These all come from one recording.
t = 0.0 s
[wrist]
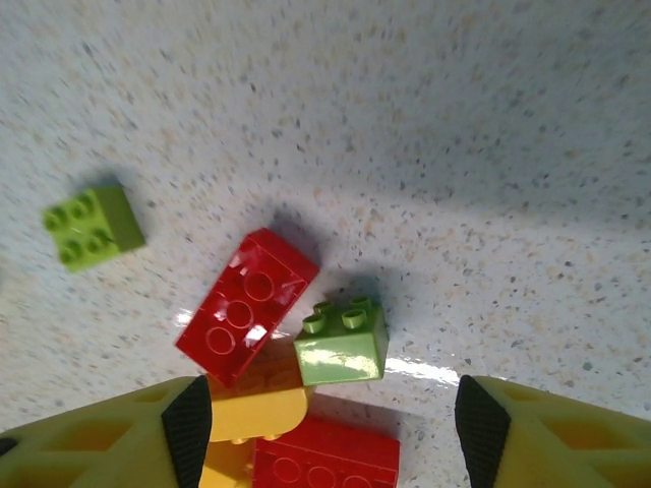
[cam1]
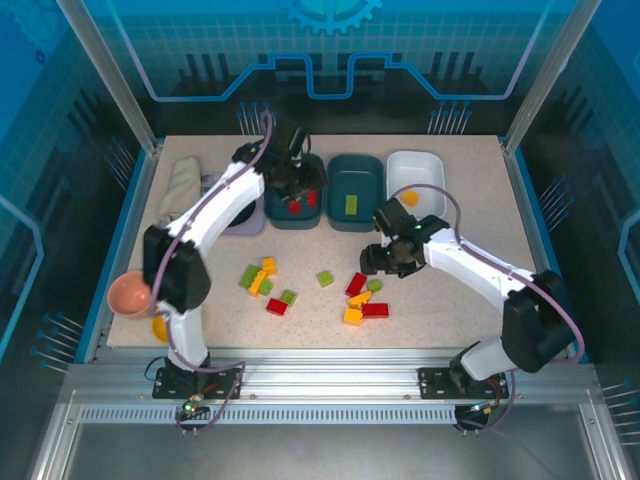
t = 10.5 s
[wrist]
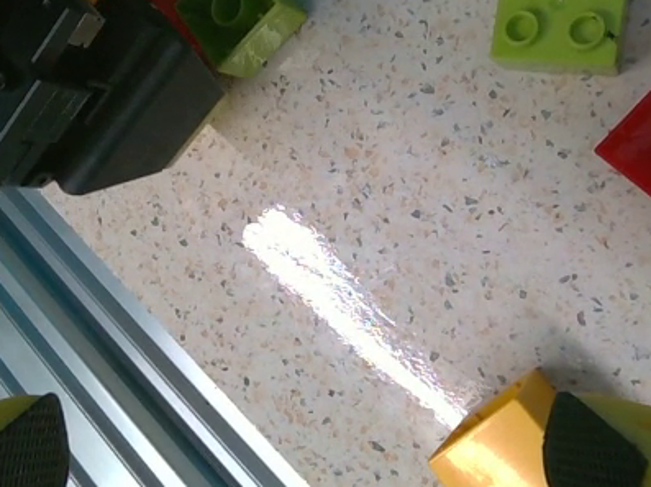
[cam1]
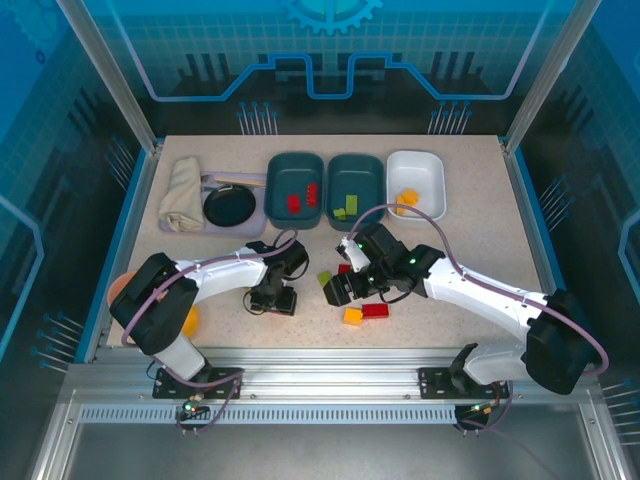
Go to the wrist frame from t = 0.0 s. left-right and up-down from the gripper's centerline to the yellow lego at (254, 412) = Left by 3.1 cm, down by 6.0 cm.
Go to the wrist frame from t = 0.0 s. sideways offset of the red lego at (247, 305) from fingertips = Left by 3.4 cm.
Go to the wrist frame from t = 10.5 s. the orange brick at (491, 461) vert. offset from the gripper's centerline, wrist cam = Down by 6.2 cm.
